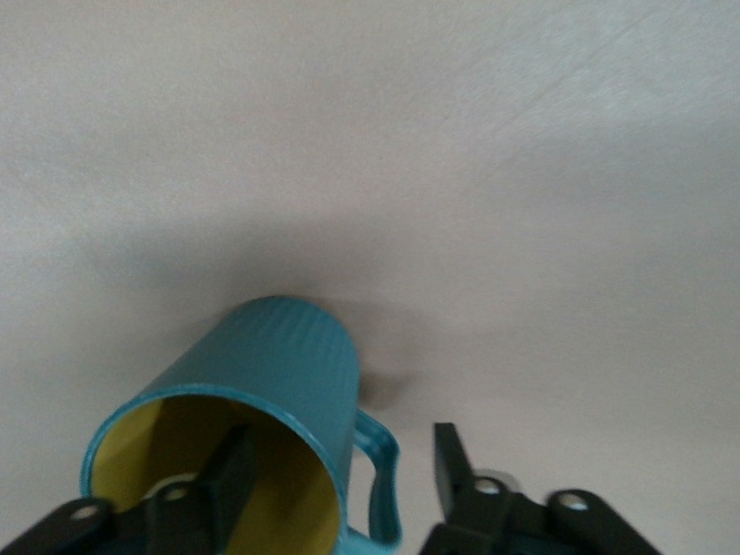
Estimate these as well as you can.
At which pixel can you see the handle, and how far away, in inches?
(382,485), 8 in
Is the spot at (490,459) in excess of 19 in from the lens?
no
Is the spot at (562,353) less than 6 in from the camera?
no
